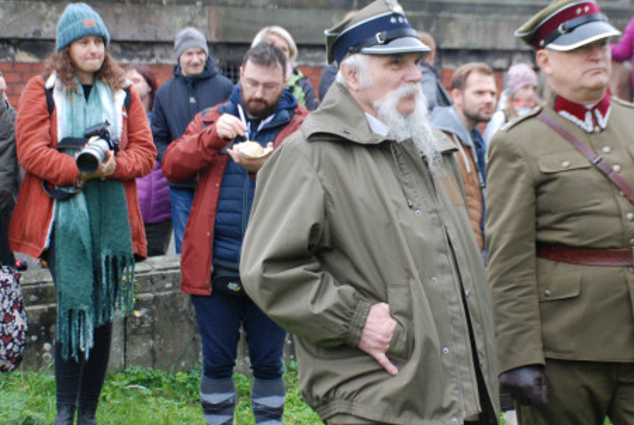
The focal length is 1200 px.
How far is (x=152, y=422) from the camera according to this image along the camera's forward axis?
662cm

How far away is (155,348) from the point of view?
25.0 ft

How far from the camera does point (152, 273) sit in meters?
7.59

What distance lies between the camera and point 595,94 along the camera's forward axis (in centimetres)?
418

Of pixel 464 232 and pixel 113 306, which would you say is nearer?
pixel 464 232

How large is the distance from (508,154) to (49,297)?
13.1 feet

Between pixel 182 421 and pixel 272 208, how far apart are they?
135 inches

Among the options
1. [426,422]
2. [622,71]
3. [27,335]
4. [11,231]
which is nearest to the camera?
[426,422]

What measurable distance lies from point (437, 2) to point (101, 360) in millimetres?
6747

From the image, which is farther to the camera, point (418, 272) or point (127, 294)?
point (127, 294)

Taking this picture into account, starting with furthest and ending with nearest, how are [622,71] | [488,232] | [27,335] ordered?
1. [622,71]
2. [27,335]
3. [488,232]

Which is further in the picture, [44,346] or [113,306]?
[44,346]

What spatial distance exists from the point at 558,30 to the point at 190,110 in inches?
156

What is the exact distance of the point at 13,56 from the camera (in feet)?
34.2

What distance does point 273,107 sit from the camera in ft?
19.7

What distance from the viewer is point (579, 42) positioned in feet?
13.4

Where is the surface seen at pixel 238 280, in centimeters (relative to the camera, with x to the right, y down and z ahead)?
(-39, 34, 597)

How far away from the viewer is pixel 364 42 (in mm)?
3739

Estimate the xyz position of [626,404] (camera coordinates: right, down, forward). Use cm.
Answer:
(107, 66, 413)

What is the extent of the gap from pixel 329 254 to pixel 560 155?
1013 mm

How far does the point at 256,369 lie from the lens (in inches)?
239

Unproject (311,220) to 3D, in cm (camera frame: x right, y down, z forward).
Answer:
(-2, 2, 350)

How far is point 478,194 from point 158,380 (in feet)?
7.86
